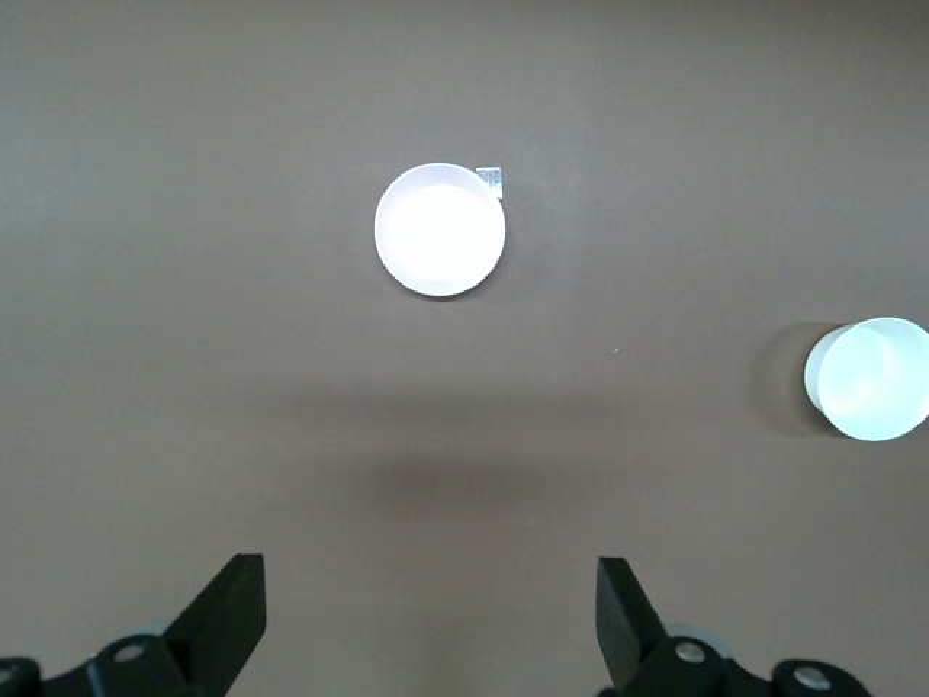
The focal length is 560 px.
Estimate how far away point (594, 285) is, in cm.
55.4
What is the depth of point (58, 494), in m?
0.592
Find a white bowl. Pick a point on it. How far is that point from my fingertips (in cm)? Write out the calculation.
Where the fingertips would meet: pixel (433, 567), depth: about 16.4 cm
White bowl: pixel (440, 225), depth: about 54.5 cm
Ahead = object depth - fingertip depth = 54.5 - 16.4 = 38.1 cm
Right of the fingertips: about -1.7 cm
Down from the fingertips: about -18.7 cm
Total distance = sqrt(ahead^2 + right^2 + down^2) = sqrt(38.1^2 + (-1.7)^2 + (-18.7)^2) = 42.5 cm
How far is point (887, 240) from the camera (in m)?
0.544
